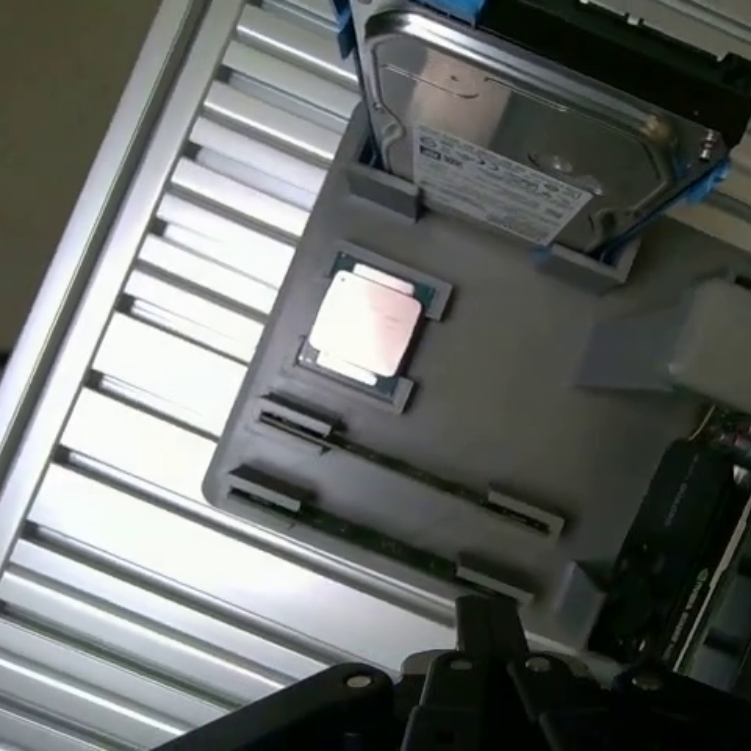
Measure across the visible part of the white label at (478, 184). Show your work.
Physical span ≈ 6.2 cm
Edge pixels: (413, 158), (570, 221)
Apparent span = √((570 - 413)² + (221 - 158)²) = 169 px
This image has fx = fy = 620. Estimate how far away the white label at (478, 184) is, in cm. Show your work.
Depth = focal length × physical span / apparent span = 620 × 6.2 / 169 = 22.7 cm
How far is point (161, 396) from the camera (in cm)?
29.6
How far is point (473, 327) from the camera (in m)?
0.291
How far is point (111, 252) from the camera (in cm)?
29.5
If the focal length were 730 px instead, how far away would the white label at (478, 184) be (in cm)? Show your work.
Depth = focal length × physical span / apparent span = 730 × 6.2 / 169 = 26.8 cm
